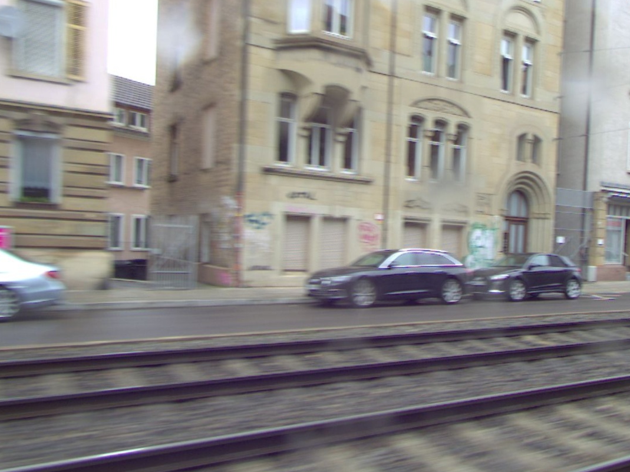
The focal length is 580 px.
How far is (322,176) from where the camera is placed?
720 inches

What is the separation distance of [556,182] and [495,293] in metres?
11.5

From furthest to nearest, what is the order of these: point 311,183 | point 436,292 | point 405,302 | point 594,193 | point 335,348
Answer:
point 594,193 > point 311,183 > point 436,292 > point 405,302 > point 335,348

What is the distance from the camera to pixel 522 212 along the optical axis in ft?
76.8

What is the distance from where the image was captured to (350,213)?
1882 centimetres

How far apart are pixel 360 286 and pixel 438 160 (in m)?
8.22

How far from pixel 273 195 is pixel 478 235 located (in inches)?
336

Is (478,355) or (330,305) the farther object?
(330,305)

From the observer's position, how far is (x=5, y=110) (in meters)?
14.1

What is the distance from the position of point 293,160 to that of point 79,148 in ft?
19.7

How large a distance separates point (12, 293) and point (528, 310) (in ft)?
31.8

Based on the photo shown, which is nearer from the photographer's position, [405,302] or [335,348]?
[335,348]

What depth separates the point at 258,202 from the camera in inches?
679

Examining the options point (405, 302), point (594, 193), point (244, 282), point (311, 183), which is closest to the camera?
point (405, 302)

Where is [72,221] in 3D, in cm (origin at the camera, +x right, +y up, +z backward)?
(-608, 34, -1490)

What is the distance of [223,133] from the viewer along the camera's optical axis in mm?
17830

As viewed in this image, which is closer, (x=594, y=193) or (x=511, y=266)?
(x=511, y=266)

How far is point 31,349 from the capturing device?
677 centimetres

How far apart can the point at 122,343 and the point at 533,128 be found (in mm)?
19780

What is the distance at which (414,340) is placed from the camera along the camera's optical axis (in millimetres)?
8397

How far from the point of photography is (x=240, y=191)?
17.0 m

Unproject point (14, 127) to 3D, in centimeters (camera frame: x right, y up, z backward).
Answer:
(-723, 252, -1437)

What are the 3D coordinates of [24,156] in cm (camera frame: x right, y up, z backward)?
(-716, 189, -1469)
